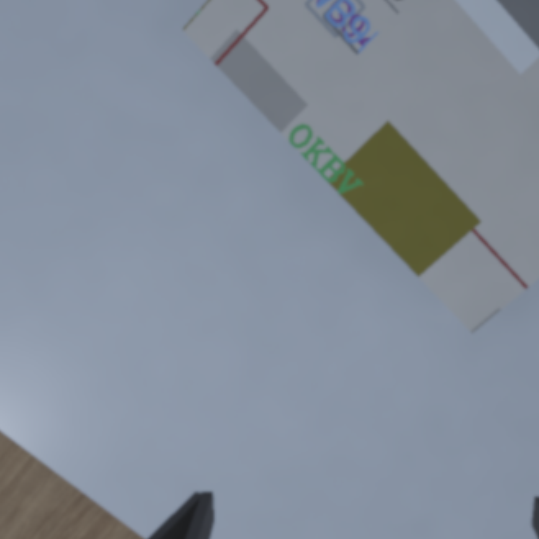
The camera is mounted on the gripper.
How much should the claw move across and up or down to aim at the book at 503,25? Measure in mm. Digits only. Count right and up as positive. Answer: [52, 111]
Should the end effector go left or right so it's aligned with the surface at 297,420? Answer: left
Is the surface at 492,225 positioned to the left or right of the gripper in this frame? Answer: right
Fingertips: closer than 200 millimetres to the surface at 244,172? Answer: Yes
Forward distance along the tool axis, fingertips to the book at 503,25? Measure in mm. Digits only. Answer: 114
Along the tool's pointing axis, how far past the tip is the surface at 492,225? Measure in mm. Digits only. Answer: 112
